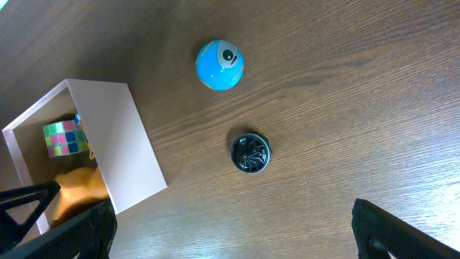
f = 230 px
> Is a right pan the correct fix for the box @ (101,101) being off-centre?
no
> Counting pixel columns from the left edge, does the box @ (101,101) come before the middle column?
yes
